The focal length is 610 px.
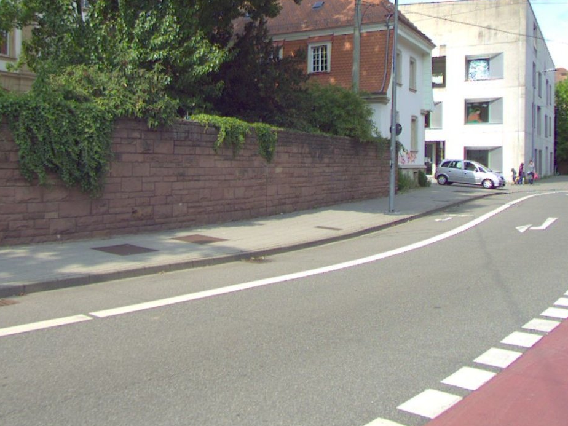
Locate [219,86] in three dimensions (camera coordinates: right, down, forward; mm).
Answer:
(-1944, -3663, 18118)

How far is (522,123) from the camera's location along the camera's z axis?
48473 mm

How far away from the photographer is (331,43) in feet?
99.8

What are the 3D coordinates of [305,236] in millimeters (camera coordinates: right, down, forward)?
(417, 485, 13276)

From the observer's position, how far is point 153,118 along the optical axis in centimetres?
1241

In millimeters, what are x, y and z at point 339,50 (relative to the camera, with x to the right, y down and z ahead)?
(2675, -7718, 30366)

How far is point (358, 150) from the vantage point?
23641mm

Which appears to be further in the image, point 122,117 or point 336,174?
point 336,174

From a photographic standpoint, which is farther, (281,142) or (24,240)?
(281,142)

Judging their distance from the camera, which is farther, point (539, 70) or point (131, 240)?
point (539, 70)

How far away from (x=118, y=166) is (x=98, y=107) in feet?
4.05

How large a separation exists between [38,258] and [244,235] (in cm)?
485

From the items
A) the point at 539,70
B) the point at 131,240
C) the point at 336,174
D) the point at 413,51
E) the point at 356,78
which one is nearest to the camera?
the point at 131,240

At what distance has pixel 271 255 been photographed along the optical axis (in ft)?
37.7

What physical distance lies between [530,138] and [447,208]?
96.3ft

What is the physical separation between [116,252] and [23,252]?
1520 millimetres

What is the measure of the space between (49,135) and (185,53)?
7231 mm

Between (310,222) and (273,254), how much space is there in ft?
13.6

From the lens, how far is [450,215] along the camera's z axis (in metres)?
19.7

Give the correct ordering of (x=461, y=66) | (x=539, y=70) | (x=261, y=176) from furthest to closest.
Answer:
(x=539, y=70), (x=461, y=66), (x=261, y=176)

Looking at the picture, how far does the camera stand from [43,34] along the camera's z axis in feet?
75.9

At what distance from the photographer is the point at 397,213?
1929cm

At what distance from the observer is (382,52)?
96.7ft
